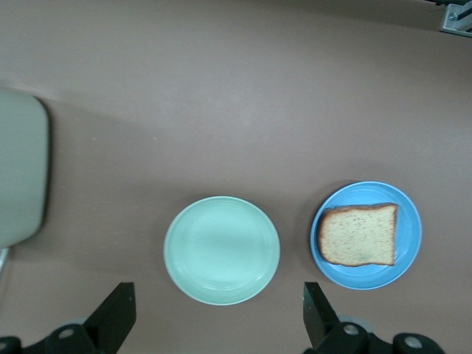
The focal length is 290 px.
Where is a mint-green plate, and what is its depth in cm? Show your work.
Pixel: (222, 245)
Edges: (164, 250), (279, 250)
Span in pixels = 279 − 164 = 115 px
Real span ≈ 20.3 cm
Distance = focal length × real span ÷ span in pixels = 290 × 20.3 ÷ 115 = 51.2 cm
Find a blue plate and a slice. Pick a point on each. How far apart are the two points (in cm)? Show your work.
Blue plate: pixel (369, 276), depth ≈ 52.7 cm
Slice: pixel (356, 234), depth ≈ 50.8 cm
Offset across the image ≈ 9.0 cm
Depth offset = 52.7 − 50.8 = 1.9 cm
Distance = √(offset across the image² + depth offset²) = √(9.0² + 1.9²) = 9.2 cm
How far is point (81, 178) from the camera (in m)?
0.498
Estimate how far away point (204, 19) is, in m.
0.473
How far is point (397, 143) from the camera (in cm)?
51.0
